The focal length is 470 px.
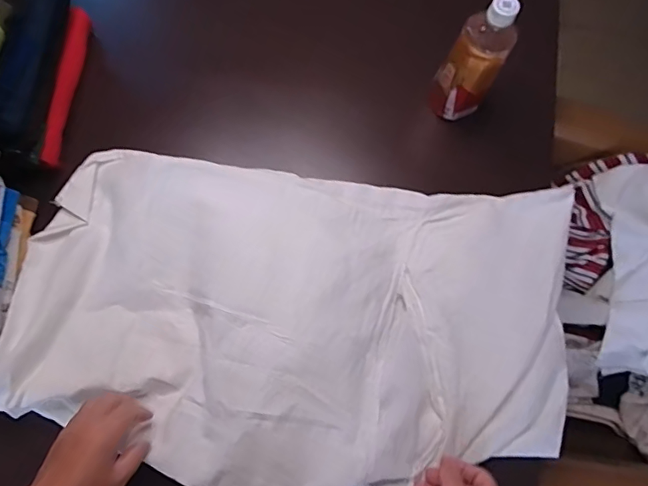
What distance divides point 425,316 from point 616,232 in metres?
0.45

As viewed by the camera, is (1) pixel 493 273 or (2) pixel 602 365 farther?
(2) pixel 602 365

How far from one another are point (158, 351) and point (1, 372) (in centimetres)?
18.8

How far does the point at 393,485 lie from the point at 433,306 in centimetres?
22.7

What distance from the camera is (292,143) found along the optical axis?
143.1 centimetres

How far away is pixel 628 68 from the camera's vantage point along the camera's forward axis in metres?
1.59

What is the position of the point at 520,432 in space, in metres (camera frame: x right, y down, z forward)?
(0.234, 0.231, 0.595)

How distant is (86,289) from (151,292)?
94 mm

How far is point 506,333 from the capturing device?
61.7 cm

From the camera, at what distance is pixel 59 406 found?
57.3 cm

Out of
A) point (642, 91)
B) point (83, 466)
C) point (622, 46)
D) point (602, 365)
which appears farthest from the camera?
point (622, 46)

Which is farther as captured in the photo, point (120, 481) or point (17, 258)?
point (17, 258)

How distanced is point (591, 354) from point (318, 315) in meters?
0.55

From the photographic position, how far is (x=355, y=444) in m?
0.56

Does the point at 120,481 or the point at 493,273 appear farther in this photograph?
the point at 493,273

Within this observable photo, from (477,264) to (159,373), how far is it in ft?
1.45

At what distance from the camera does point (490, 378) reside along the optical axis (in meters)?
0.60

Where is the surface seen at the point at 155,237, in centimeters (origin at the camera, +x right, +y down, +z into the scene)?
(-23.4, -0.6, 62.9)

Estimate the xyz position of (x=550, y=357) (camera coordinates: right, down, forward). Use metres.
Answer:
(0.279, 0.145, 0.625)

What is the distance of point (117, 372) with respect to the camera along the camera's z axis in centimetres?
56.6

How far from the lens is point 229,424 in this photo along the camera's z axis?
545mm

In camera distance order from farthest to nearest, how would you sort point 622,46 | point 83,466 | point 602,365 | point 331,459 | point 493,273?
point 622,46 > point 602,365 > point 493,273 > point 331,459 > point 83,466

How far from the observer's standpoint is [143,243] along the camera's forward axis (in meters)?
0.63
